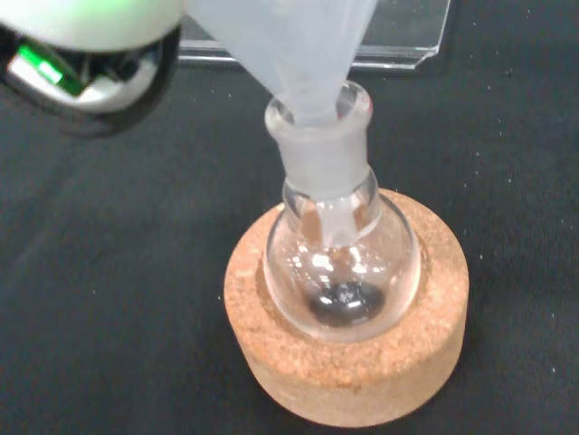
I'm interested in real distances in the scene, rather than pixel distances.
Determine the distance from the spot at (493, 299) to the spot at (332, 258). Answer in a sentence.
The Euclidean distance from the spot at (493, 299) to the spot at (332, 258) measures 7.3 cm.
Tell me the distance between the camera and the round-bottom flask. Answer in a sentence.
The distance from the camera to the round-bottom flask is 15.7 cm.
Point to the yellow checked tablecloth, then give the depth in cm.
I don't see a yellow checked tablecloth.
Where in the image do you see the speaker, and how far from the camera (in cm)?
No speaker in view, so I can't say.
